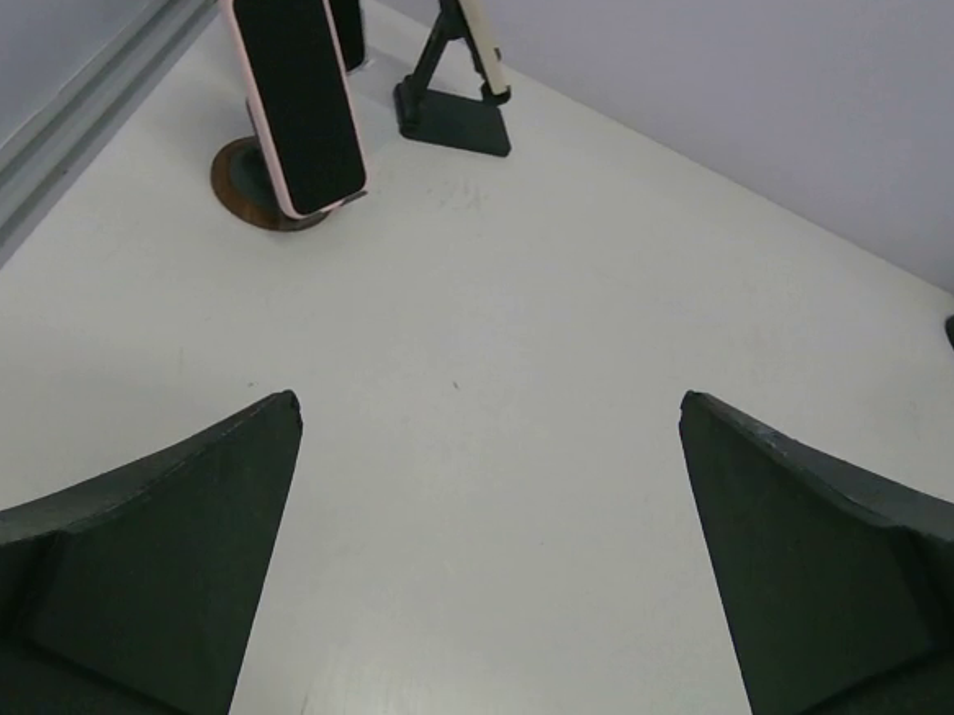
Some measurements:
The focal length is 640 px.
Q1. which direction should the gripper slide sideways so it gets closer to the phone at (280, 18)?
A1. Left.

Q2. Considering only straight-line distance, is the pink case at (257, 110) more than 70 cm from the gripper's fingertips?
A2. No.

